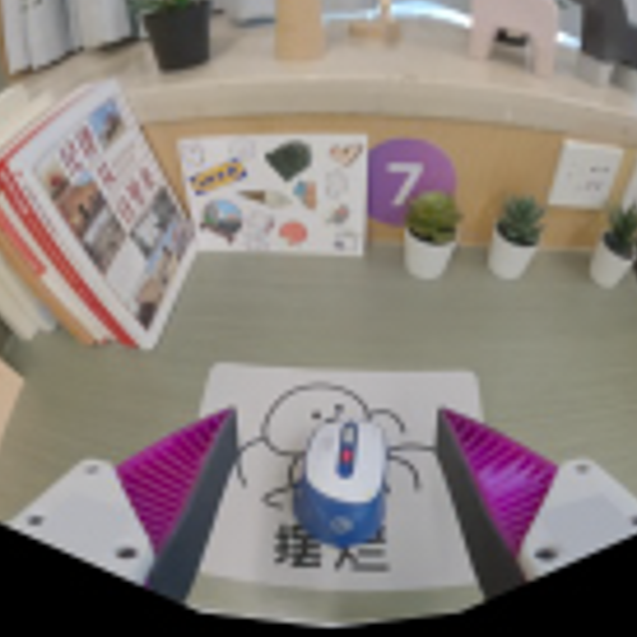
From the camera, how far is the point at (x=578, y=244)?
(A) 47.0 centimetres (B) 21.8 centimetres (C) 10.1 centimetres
(A) 47.0 centimetres
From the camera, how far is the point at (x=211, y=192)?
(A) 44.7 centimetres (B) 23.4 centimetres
(A) 44.7 centimetres
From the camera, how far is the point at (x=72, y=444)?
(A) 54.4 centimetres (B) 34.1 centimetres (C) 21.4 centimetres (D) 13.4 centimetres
(B) 34.1 centimetres
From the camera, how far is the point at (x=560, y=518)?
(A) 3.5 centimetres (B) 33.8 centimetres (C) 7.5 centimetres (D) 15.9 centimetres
(C) 7.5 centimetres
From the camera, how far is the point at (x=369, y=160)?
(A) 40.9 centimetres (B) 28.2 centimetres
(A) 40.9 centimetres
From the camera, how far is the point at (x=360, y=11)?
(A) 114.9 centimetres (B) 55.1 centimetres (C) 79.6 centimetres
(B) 55.1 centimetres
